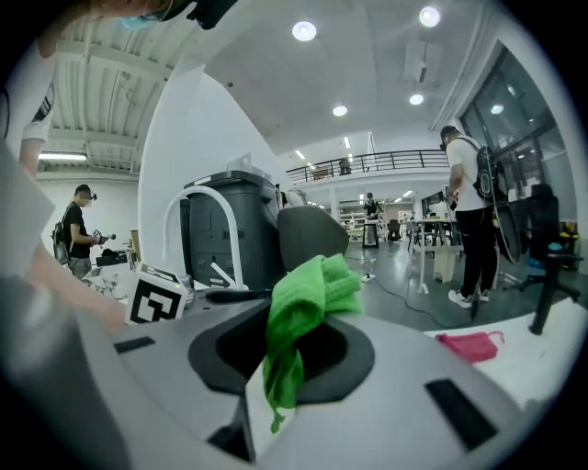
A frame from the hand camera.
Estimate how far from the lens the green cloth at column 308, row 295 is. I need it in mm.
The depth is 77mm.
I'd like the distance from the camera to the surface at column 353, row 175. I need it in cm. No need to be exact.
About 474cm.
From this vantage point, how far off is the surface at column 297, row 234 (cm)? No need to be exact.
The depth is 74cm.
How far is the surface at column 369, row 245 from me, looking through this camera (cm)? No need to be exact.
That's 385cm.
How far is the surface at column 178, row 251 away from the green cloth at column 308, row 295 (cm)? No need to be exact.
Close to 94cm.
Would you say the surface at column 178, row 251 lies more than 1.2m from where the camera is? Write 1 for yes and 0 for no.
0
